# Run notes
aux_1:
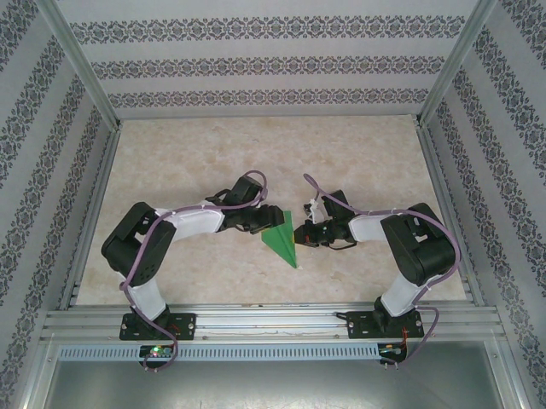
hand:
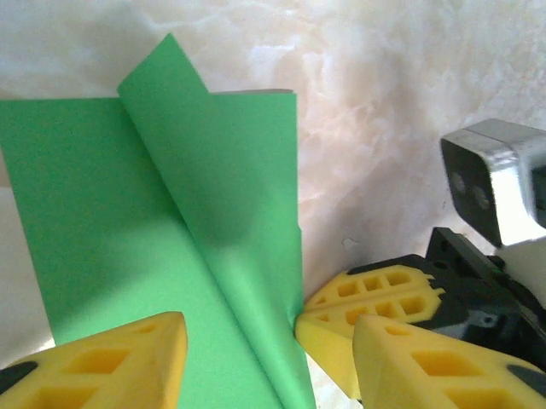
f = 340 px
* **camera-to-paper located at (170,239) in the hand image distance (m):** 0.113
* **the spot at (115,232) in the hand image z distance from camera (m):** 0.101
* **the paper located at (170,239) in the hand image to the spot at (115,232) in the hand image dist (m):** 0.018
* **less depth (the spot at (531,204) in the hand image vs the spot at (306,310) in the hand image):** spot at (531,204) in the hand image
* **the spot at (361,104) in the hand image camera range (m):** 0.163
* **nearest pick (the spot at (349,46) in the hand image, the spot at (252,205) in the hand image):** spot at (252,205) in the hand image
